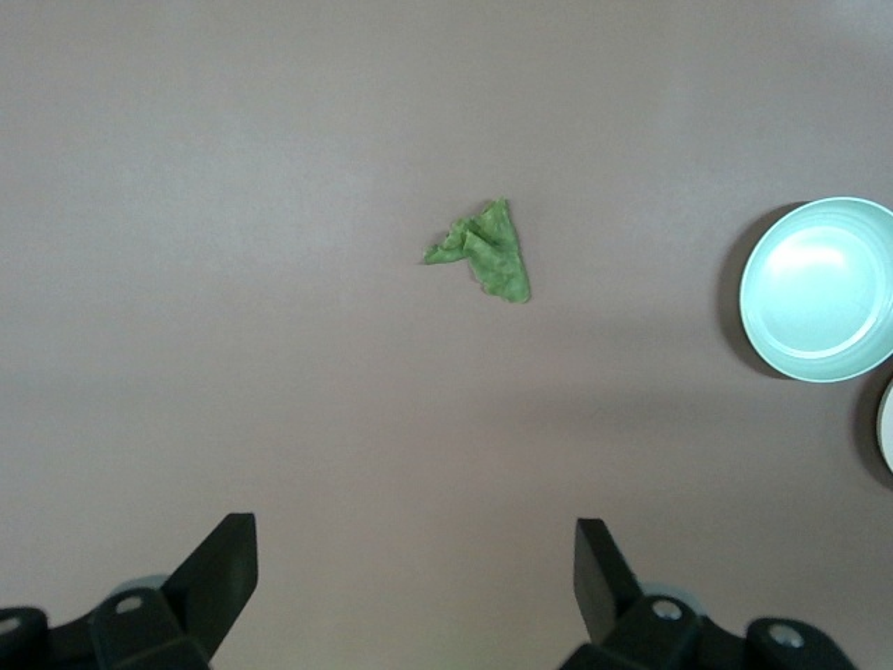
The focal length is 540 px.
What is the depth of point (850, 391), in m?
0.618
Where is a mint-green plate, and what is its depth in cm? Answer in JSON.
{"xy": [816, 282], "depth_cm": 59.4}
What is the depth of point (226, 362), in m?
0.605
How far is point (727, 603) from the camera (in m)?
0.658
